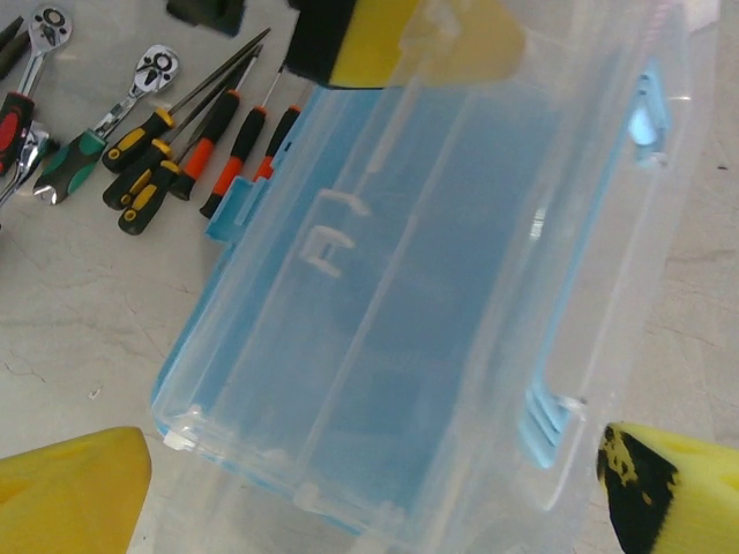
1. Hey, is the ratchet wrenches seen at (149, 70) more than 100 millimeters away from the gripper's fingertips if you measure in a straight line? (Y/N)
Y
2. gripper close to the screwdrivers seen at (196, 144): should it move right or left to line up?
left
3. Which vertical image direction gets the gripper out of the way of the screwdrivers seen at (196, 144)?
down
